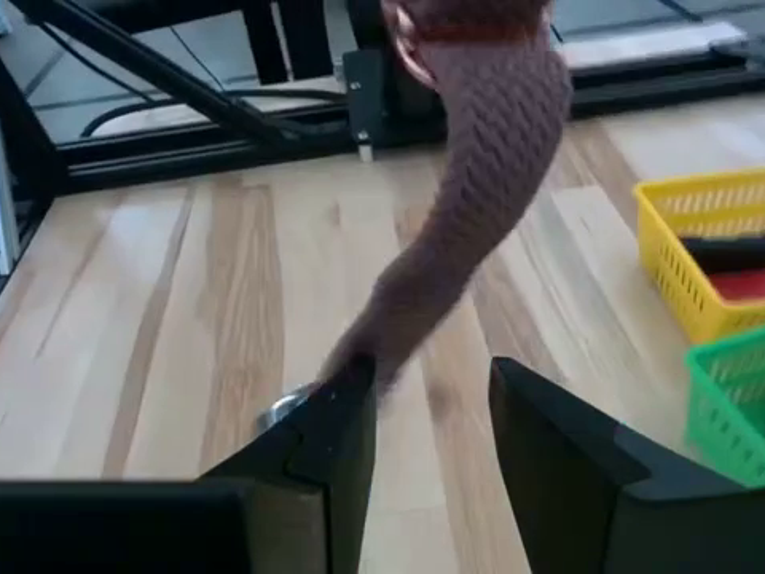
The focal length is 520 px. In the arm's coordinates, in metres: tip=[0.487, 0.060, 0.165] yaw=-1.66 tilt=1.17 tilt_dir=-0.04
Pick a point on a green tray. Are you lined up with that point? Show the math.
Green tray: at (764, 361)
Where the gripper would land if lowered straight down: (434, 378)
Offset right in the image ≈ 0.166 m
Offset up in the image ≈ 0.095 m
Image right, in the arm's axes = (cos(yaw), sin(yaw)) = (cos(-1.66), sin(-1.66)) = (-0.089, -0.996)
Image up, in the arm's axes = (-sin(yaw), cos(yaw)) = (0.996, -0.089)
Move = offset right × image right + offset up × image up = 0.166 × (-0.089, -0.996) + 0.095 × (0.996, -0.089) = (0.080, -0.174) m
Goal = tip + move = (0.487, 0.060) + (0.080, -0.174) = (0.567, -0.114) m
Distance to move = √(0.080² + (-0.174)²) = 0.192 m
Lined up (within 0.02 m)? 0.192 ≥ 0.02, so no
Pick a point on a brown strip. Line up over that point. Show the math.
Brown strip: at (123, 429)
Where the gripper would land if lowered straight down: (434, 378)
Offset right in the image ≈ -0.188 m
Offset up in the image ≈ 0.101 m (measured parallel to the ground, though from here the point appears below the landing spot)
Image right, in the arm's axes = (cos(yaw), sin(yaw)) = (cos(-1.66), sin(-1.66)) = (-0.089, -0.996)
Image up, in the arm's axes = (-sin(yaw), cos(yaw)) = (0.996, -0.089)
Move = offset right × image right + offset up × image up = -0.188 × (-0.089, -0.996) + 0.101 × (0.996, -0.089) = (0.117, 0.178) m
Goal = tip + move = (0.487, 0.060) + (0.117, 0.178) = (0.604, 0.238) m
Distance to move = √(0.117² + 0.178²) = 0.213 m
Lined up already (within 0.02 m)? 0.213 ≥ 0.02, so no
